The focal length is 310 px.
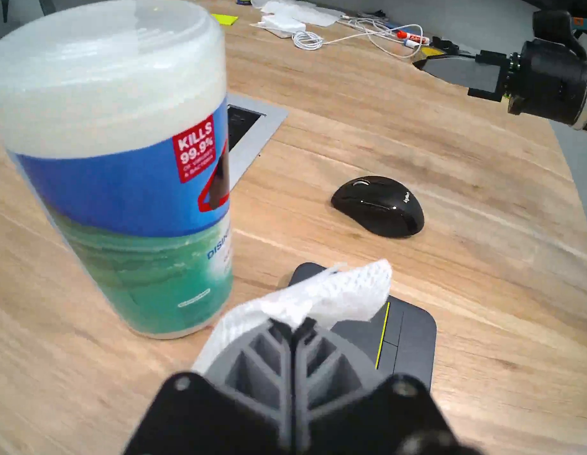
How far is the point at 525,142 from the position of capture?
0.553 meters

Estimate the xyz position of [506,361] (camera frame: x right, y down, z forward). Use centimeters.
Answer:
(20.3, 12.6, 26.5)

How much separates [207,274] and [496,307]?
29.2 cm

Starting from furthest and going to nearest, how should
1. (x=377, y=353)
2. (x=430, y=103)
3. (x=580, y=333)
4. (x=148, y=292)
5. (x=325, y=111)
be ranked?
(x=430, y=103) → (x=325, y=111) → (x=580, y=333) → (x=377, y=353) → (x=148, y=292)

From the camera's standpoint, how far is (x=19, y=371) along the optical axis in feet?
0.675

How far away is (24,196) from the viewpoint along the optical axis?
319mm

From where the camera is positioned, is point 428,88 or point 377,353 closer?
point 377,353

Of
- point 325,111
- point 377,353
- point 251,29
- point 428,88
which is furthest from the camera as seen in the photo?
point 251,29

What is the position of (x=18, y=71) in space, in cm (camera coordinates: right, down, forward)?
(-9.6, -5.5, 9.0)

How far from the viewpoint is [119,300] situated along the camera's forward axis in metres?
0.185

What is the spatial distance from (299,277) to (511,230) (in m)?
0.304

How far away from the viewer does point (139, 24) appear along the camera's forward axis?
0.117 meters

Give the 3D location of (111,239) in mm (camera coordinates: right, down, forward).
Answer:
(-85, 5, 140)

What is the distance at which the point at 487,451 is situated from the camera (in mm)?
211

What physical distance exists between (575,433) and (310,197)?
36.8 centimetres

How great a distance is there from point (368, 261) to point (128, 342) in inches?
9.30

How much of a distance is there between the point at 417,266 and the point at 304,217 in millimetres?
134

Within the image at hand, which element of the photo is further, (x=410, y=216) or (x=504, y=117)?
(x=504, y=117)

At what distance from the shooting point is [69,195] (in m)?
0.116

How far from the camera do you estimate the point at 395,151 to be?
0.460 metres

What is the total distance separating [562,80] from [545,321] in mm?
247

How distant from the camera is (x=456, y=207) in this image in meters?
0.396

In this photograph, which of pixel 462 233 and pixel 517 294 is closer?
pixel 517 294
